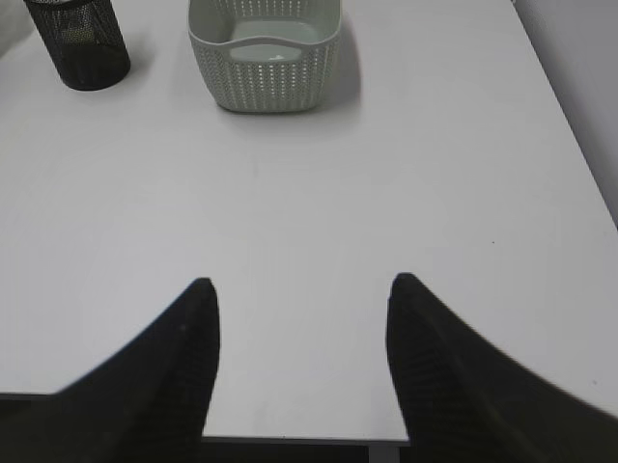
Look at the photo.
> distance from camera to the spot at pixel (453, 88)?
514 millimetres.
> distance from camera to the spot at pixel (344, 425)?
304 millimetres.
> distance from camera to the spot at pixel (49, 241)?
391 millimetres.
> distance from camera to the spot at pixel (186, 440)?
92 millimetres.
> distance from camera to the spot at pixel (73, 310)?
353 millimetres.
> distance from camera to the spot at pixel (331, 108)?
495 millimetres.
